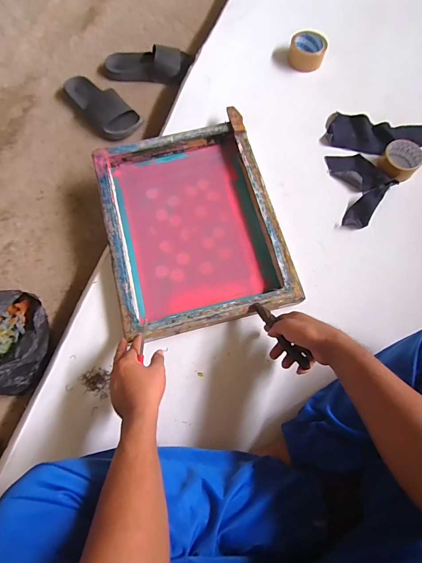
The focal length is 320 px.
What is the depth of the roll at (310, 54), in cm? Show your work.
Edge pixels: (307, 30), (307, 72)
True size: about 12.0 cm
Size in the image = 72 - 30 = 42 px
Depth = focal length * true size / size in the image = 320 * 12.0 / 42 = 91.4 cm
